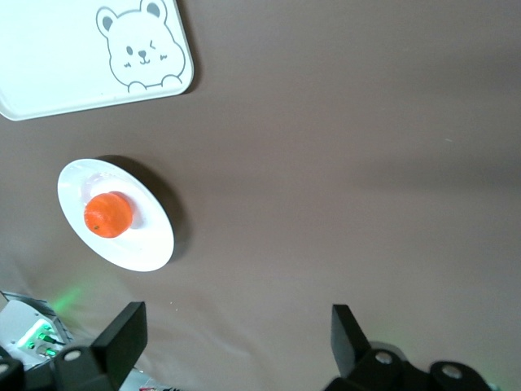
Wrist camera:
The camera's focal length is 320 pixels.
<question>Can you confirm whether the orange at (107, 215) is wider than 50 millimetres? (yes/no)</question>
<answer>yes</answer>
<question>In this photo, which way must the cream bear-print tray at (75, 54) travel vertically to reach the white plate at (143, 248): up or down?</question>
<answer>down</answer>
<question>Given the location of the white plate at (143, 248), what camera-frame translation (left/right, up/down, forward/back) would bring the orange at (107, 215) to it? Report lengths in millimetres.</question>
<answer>28 millimetres to the right / 63 millimetres down / 75 millimetres forward</answer>
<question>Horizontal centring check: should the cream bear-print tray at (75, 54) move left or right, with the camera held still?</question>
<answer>right</answer>
